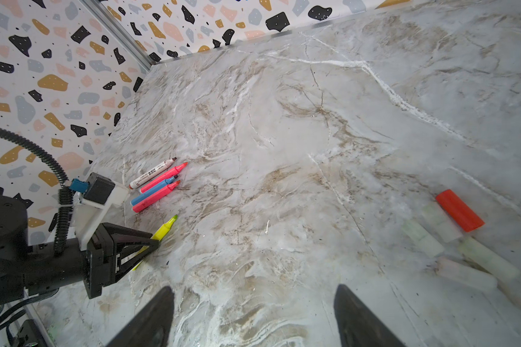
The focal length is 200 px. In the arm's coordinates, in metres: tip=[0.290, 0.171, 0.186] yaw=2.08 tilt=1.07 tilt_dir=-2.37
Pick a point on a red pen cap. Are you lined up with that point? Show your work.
Red pen cap: pixel (459, 213)
Going straight down, the gripper lands at: (318, 304)
Gap right in the image ≈ 0.146 m
Gap up in the image ≈ 0.067 m
Image right, in the arm's axes = (cos(yaw), sin(yaw)) = (cos(2.08), sin(2.08)) = (-0.487, 0.873)
Image up, in the arm's axes = (-sin(yaw), cos(yaw)) = (-0.873, -0.487)
Move = gap right × image right + gap up × image up = 0.146 × (-0.487, 0.873) + 0.067 × (-0.873, -0.487) = (-0.130, 0.095) m
Goal = tip + move = (0.290, 0.171) + (-0.130, 0.095) = (0.160, 0.266) m
Length of the move = √((-0.130)² + 0.095²) = 0.161 m
Lined up (within 0.02 m)? 0.161 ≥ 0.02, so no
